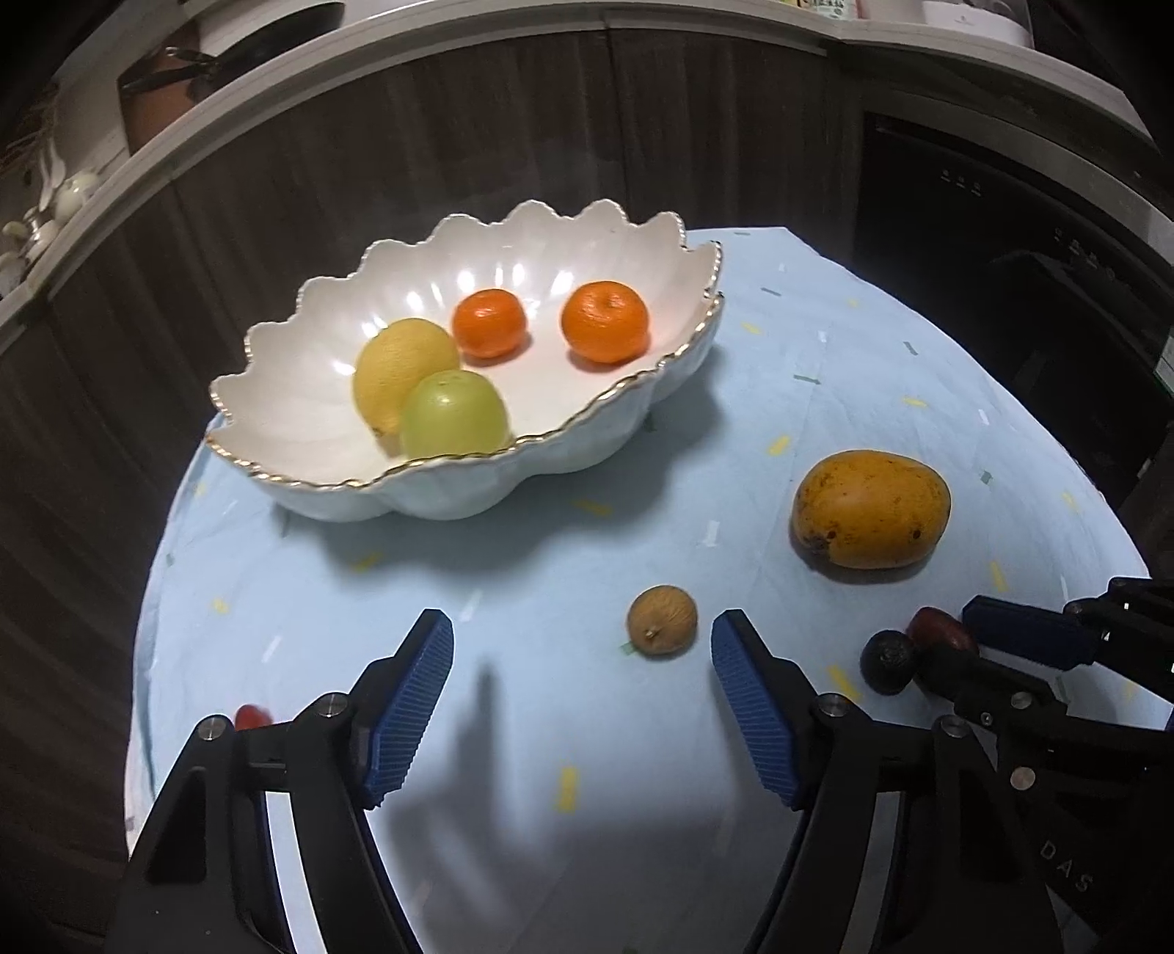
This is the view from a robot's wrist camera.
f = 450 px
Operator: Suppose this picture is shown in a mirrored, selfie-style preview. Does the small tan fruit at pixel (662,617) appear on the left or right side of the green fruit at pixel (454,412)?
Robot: Left.
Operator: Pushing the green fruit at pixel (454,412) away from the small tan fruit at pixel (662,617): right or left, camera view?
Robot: Left.
